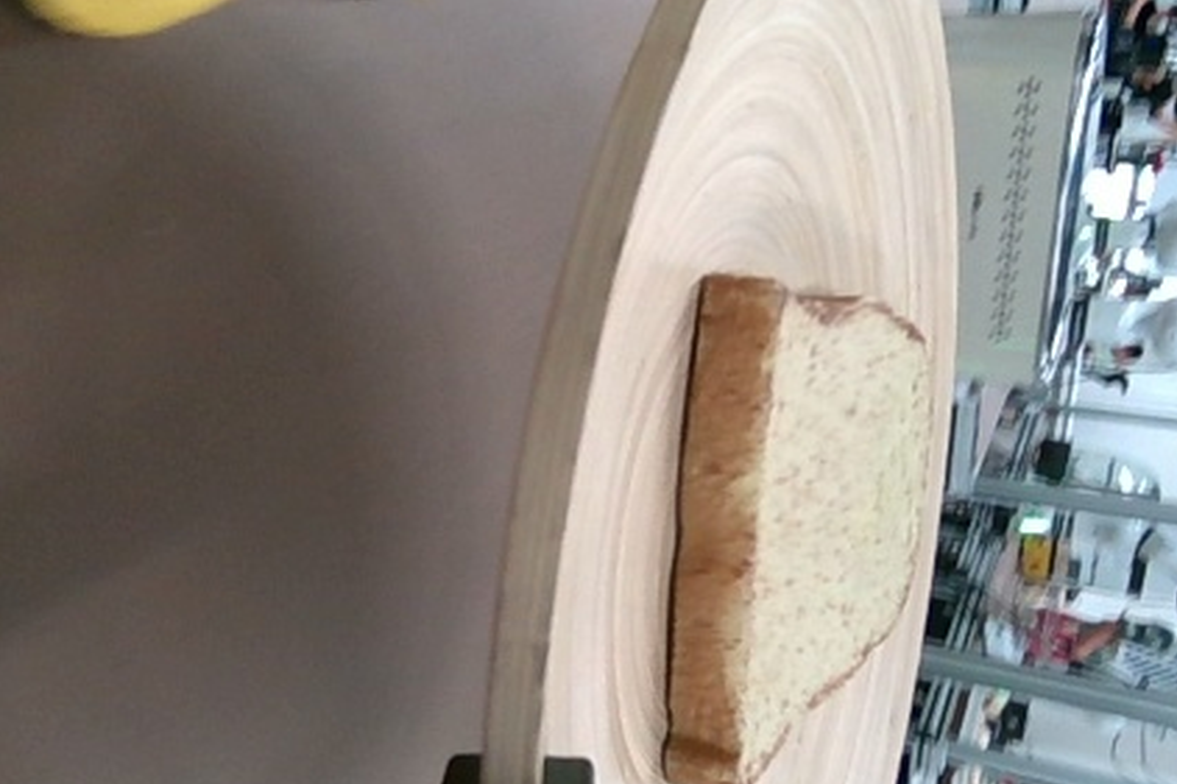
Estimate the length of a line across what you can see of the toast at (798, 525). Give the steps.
Actual size ~ 10.5 cm
Opposite edges: (781, 748), (816, 297)
Size in the image = sqrt((816 - 781)**2 + (748 - 297)**2) = 452 px
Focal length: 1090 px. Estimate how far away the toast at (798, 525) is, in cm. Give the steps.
Depth = focal length * actual size / size in the image = 1090 * 10.5 / 452 = 25.3 cm
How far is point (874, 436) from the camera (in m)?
0.276
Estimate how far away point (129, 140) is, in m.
0.251
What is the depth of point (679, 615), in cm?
23.6
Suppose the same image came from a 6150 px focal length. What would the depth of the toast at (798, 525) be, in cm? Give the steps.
Depth = focal length * actual size / size in the image = 6150 * 10.5 / 452 = 142.9 cm
